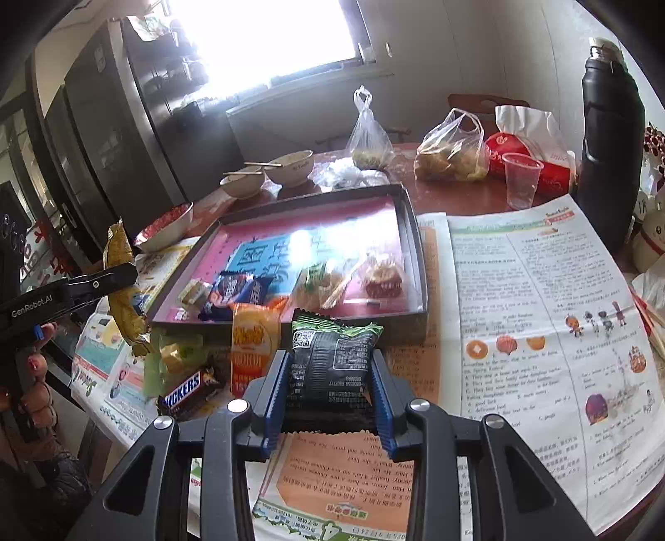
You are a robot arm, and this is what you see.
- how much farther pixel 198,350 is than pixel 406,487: 10.6 centimeters
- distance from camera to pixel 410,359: 18.5 centimeters
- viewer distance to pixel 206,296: 26.7 centimeters
